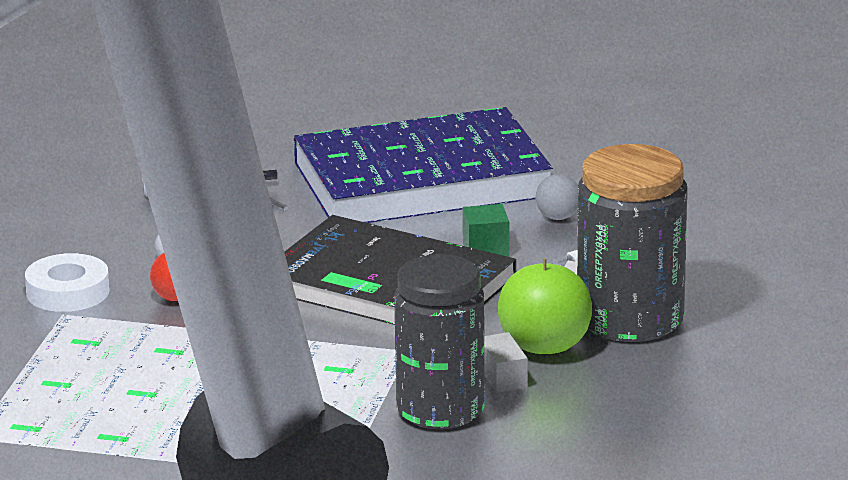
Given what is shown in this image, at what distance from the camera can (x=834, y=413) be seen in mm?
2602

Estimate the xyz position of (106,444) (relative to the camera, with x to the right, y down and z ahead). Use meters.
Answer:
(-0.246, 0.158, 2.574)

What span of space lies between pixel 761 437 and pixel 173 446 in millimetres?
454

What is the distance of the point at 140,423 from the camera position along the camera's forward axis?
2.602 metres

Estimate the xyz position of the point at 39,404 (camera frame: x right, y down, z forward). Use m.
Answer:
(-0.304, 0.130, 2.631)

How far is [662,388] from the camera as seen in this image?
8.665 ft

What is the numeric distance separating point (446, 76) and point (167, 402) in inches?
26.26

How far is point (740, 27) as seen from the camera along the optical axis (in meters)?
3.288

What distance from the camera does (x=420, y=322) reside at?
8.341 feet

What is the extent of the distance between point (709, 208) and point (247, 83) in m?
0.506

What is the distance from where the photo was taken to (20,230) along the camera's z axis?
9.539 ft

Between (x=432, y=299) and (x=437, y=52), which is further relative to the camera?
(x=437, y=52)

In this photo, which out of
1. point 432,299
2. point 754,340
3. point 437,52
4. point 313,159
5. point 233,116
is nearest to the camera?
point 233,116

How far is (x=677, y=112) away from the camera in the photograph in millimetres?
3110

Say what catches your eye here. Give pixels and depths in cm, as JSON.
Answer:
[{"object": "block", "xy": [504, 363], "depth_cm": 262.9}, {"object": "book", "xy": [421, 165], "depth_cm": 294.9}]

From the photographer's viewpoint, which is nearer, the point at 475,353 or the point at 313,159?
the point at 475,353

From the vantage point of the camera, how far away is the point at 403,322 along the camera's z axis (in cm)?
255.4

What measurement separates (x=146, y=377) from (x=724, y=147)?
0.651 m
